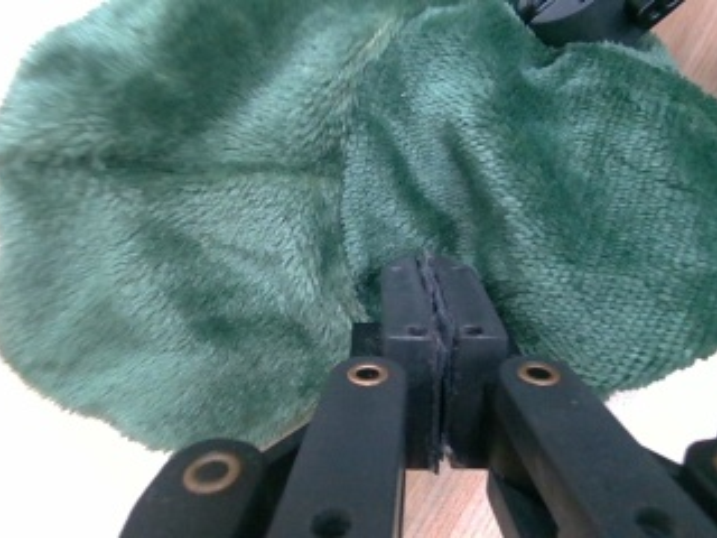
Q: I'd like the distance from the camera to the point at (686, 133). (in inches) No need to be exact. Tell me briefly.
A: The z-distance from the camera to the point at (686, 133) is 3 inches.
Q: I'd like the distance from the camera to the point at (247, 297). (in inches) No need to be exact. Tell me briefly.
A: The z-distance from the camera to the point at (247, 297) is 3 inches.
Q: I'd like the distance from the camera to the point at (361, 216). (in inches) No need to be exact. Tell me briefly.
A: The z-distance from the camera to the point at (361, 216) is 4 inches.
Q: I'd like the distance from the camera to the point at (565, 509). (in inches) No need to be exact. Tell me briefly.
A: The z-distance from the camera to the point at (565, 509) is 2 inches.
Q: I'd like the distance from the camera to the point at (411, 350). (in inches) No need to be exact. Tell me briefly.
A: The z-distance from the camera to the point at (411, 350) is 3 inches.
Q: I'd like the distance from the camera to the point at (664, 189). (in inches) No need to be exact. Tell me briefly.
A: The z-distance from the camera to the point at (664, 189) is 3 inches.
